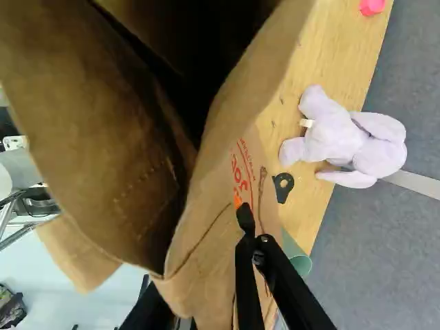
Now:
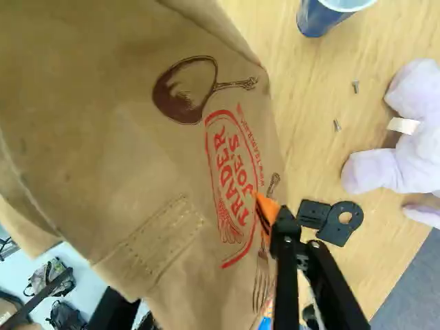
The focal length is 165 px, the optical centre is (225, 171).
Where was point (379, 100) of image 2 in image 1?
[295, 108]
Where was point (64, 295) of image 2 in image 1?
[14, 325]
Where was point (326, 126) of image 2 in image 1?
[268, 124]
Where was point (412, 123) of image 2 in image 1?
[310, 121]
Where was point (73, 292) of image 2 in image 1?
[24, 321]
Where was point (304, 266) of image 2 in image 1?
on the gripper
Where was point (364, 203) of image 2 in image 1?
[293, 173]
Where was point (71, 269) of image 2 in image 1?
[20, 294]
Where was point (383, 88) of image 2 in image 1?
[297, 101]
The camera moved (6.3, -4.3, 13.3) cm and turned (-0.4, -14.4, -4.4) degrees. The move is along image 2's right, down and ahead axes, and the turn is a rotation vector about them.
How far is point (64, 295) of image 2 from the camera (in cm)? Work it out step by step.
Same point in image 1: (14, 325)
Lens distortion: too large to triangulate
Estimated depth ≈ 174.9 cm
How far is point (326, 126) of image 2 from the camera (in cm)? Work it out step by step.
Same point in image 1: (268, 124)
Lens distortion: small
With the camera's turn undone = (268, 124) rotated by (0.4, 14.4, 4.4) degrees = (321, 123)
Parallax in x = 321 − 326 = -5 px, too small to triangulate
Estimated depth ≈ 30.9 cm
